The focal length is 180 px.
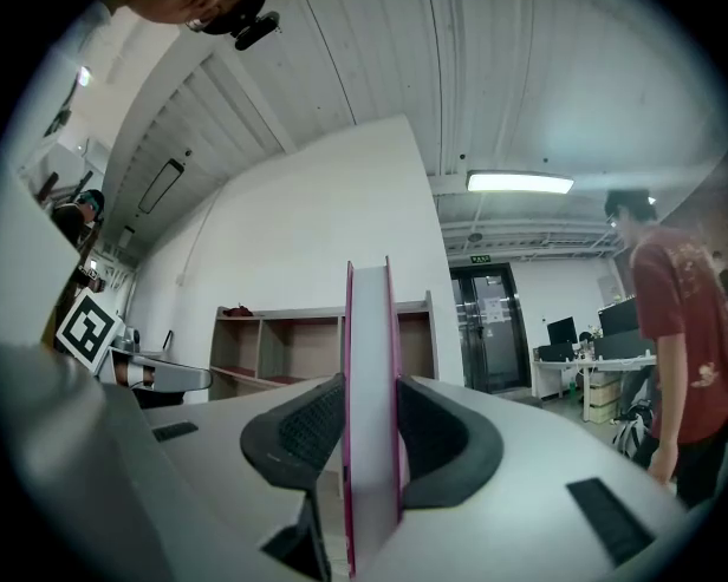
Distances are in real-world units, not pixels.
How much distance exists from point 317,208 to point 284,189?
0.42 meters

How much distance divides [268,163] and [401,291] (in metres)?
1.72

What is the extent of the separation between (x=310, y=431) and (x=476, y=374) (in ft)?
11.32

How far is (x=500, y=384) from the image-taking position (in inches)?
94.16

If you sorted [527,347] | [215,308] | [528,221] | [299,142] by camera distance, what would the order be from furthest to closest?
[527,347], [528,221], [299,142], [215,308]

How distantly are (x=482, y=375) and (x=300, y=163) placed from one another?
12.335 ft

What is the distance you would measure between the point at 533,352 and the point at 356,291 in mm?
3819

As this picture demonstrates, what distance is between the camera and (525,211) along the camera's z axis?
1829mm

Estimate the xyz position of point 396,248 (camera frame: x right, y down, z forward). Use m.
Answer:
(0.126, -0.166, 0.675)

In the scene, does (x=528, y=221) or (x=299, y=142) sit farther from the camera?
(x=528, y=221)

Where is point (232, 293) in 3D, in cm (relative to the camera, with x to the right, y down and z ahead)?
(-72.7, 1.4, 86.2)

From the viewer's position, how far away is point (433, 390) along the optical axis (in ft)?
0.28

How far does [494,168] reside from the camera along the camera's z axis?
4.508 feet

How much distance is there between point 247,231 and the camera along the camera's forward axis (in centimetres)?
101.0

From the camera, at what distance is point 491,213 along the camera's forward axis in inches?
77.67

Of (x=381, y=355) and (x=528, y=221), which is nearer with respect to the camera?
(x=381, y=355)

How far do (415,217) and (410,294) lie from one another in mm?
342

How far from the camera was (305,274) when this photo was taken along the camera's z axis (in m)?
0.75

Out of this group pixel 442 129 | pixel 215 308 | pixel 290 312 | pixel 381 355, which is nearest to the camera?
pixel 381 355

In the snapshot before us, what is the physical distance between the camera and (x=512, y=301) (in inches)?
107.65

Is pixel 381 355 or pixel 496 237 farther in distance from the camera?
pixel 496 237

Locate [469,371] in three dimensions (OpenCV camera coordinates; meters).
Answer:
(1.798, 1.387, 2.616)

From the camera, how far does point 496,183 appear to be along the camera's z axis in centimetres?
116.6
